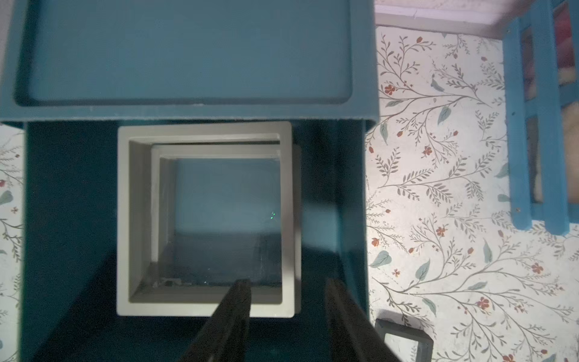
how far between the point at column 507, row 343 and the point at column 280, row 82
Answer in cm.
45
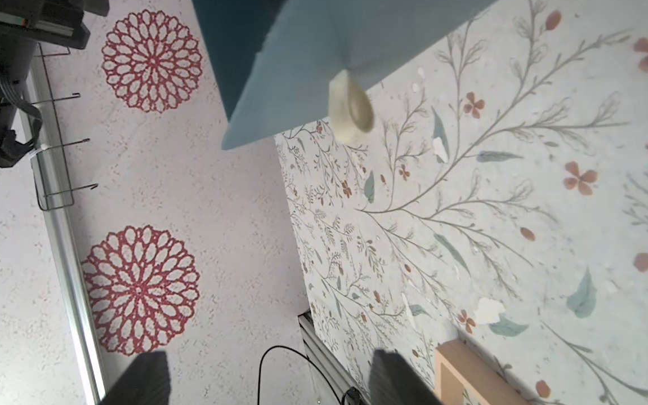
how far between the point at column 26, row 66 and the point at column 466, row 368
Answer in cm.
36
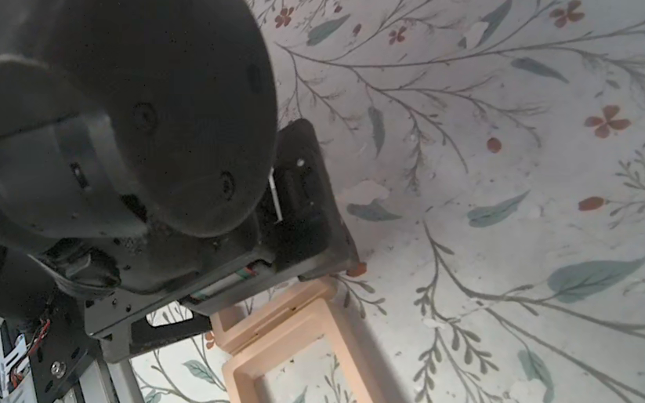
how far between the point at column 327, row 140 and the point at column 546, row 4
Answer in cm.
12
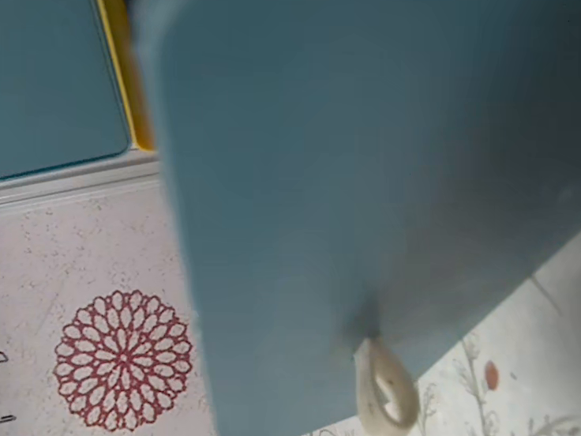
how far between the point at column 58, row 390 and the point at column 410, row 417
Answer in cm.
65
